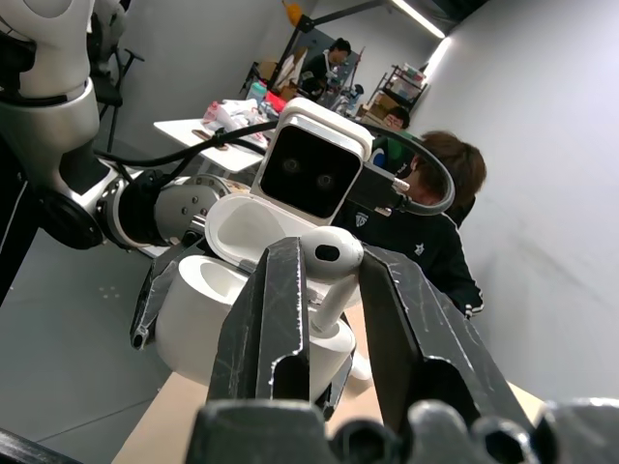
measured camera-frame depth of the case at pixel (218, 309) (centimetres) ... 10.3
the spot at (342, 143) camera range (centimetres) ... 16.5
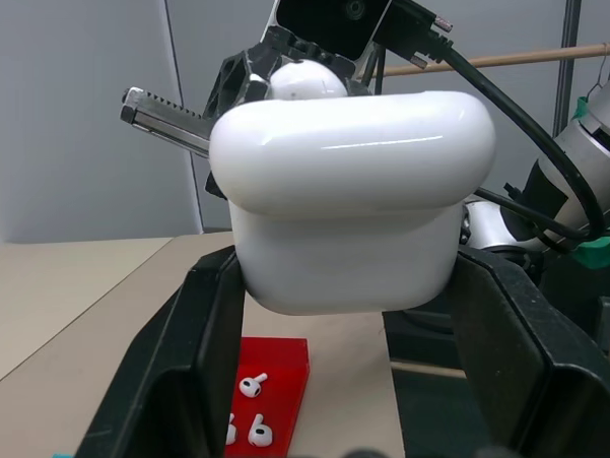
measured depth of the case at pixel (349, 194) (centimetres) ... 7.1
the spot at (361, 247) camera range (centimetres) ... 8.5
